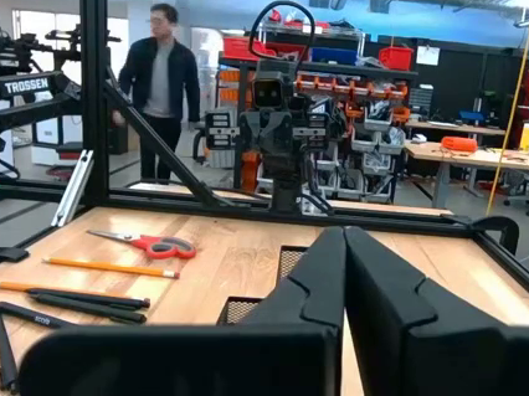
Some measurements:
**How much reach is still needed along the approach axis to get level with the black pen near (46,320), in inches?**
8.9 inches.

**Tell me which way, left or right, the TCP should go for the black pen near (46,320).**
Left.

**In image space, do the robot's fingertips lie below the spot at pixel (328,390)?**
No.

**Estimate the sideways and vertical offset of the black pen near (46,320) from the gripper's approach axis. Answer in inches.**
Left by 10.5 inches and down by 8.8 inches.

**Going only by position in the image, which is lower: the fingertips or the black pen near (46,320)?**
The black pen near (46,320).

